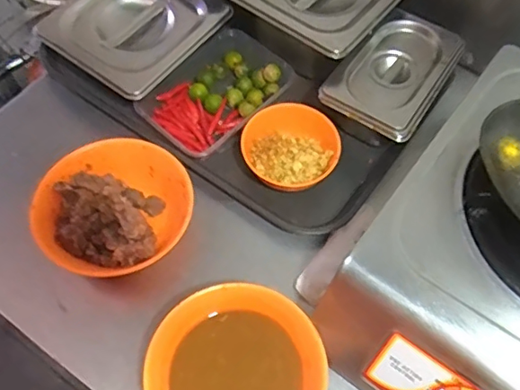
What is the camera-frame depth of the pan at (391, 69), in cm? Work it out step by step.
Edges: (425, 21), (358, 122)
Physical span across the line of sight ~ 14.2 cm
Apparent span = sqrt((425 - 358)**2 + (122 - 21)**2) = 121 px
Focal length ~ 540 px
Depth = focal length * physical span / apparent span = 540 * 14.2 / 121 = 63.4 cm
